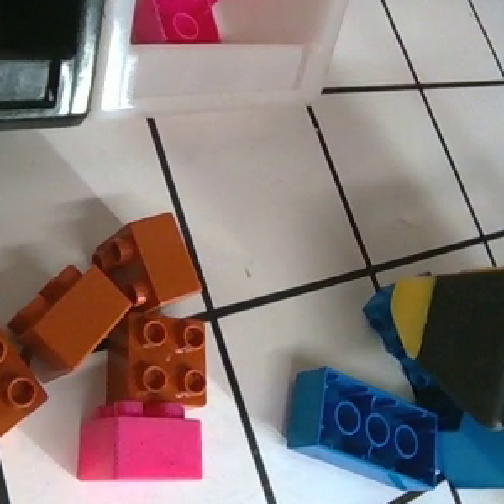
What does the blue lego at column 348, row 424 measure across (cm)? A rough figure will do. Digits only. 4
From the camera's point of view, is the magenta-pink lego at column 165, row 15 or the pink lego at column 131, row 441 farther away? magenta-pink lego
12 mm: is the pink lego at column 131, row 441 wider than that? Yes
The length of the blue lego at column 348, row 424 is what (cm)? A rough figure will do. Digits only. 7
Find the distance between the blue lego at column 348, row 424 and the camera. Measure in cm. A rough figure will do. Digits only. 27
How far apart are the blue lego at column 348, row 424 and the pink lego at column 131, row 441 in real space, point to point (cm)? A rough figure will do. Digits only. 11
